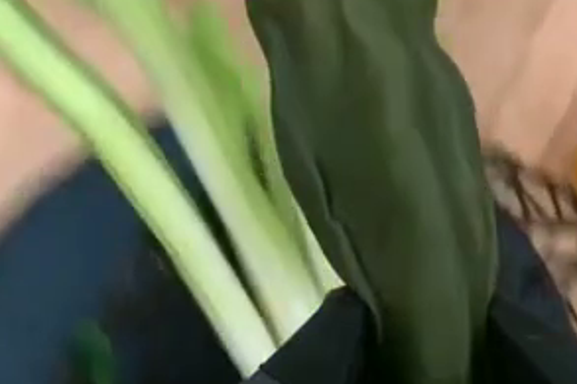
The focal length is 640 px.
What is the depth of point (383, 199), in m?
0.094
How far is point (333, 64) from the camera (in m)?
0.097
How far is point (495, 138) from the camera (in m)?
0.439
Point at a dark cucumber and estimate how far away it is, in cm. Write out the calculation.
Location: (384, 182)
Endpoints: (313, 227), (490, 189)
Size in pixels = √((490 - 313)² + (227 - 189)²) = 181 px
Physical size ≈ 2.8 cm
Distance = focal length × physical size / size in pixels = 640 × 2.8 / 181 = 9.9 cm
